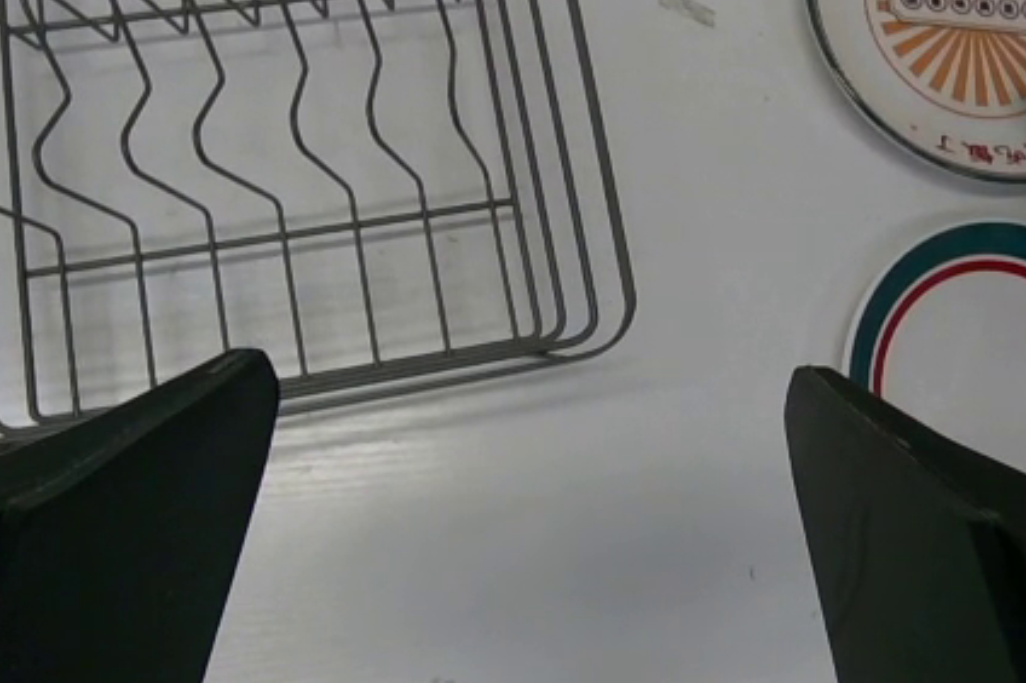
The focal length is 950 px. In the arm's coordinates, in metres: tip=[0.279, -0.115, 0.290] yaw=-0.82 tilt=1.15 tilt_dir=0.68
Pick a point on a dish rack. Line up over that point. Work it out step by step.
Dish rack: pixel (211, 61)
Where the gripper would land: (443, 468)
Offset right in the picture ≈ -0.115 m
Offset up in the picture ≈ 0.181 m
Picture right, in the arm's axes = (cos(yaw), sin(yaw)) = (cos(-0.82), sin(-0.82)) = (0.682, -0.731)
Picture up, in the arm's axes = (-sin(yaw), cos(yaw)) = (0.731, 0.682)
Move = offset right * picture right + offset up * picture up = -0.115 * (0.682, -0.731) + 0.181 * (0.731, 0.682) = (0.054, 0.208) m
Target = tip + move = (0.279, -0.115) + (0.054, 0.208) = (0.333, 0.093) m
Distance to move = sqrt(0.054^2 + 0.208^2) = 0.215 m
Lined up already (within 0.02 m)? 0.215 >= 0.02, so no
